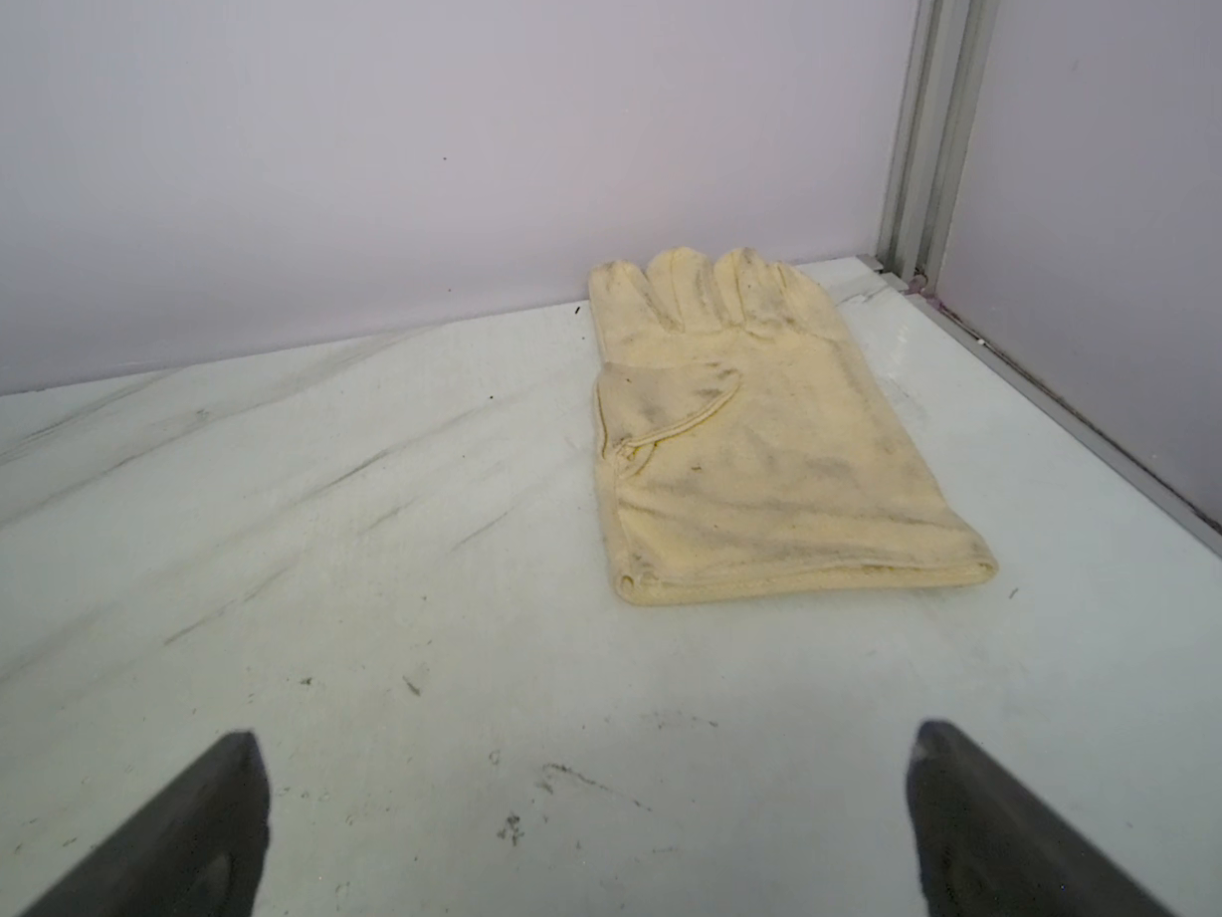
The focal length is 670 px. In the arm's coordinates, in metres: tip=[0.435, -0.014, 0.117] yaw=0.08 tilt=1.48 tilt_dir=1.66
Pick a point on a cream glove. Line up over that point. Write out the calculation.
Cream glove: at (761, 460)
Going straight down, the gripper lands: below the picture
Error right in the picture ≈ 0.070 m
Error up in the picture ≈ 0.170 m
Picture right, in the arm's axes = (cos(yaw), sin(yaw)) = (cos(0.08), sin(0.08)) = (0.997, 0.080)
Picture up, in the arm's axes = (-sin(yaw), cos(yaw)) = (-0.080, 0.997)
Move = error right · picture right + error up · picture up = 0.070 · (0.997, 0.080) + 0.170 · (-0.080, 0.997) = (0.056, 0.175) m
Target = tip + move = (0.435, -0.014) + (0.056, 0.175) = (0.491, 0.161) m
Distance to move = √(0.056² + 0.175²) = 0.184 m
Lined up already (within 0.02 m)? 0.184 ≥ 0.02, so no
